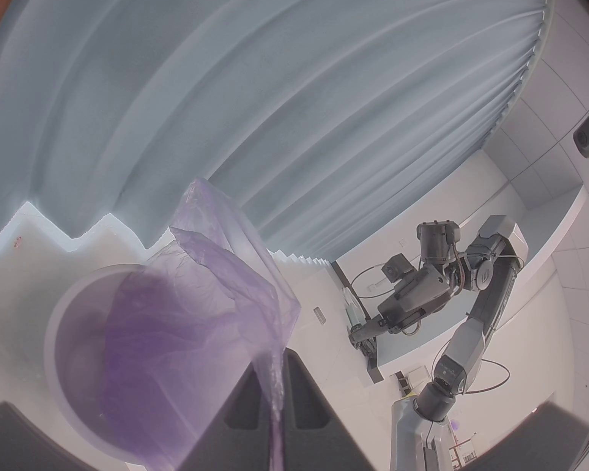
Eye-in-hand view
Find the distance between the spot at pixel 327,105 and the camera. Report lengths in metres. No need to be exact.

0.45 m

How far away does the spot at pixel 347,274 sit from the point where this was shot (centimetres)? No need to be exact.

240 cm

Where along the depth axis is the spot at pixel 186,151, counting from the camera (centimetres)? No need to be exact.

34 cm

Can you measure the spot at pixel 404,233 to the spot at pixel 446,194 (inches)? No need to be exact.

28 in

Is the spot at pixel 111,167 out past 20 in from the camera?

no

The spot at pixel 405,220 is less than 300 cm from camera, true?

yes

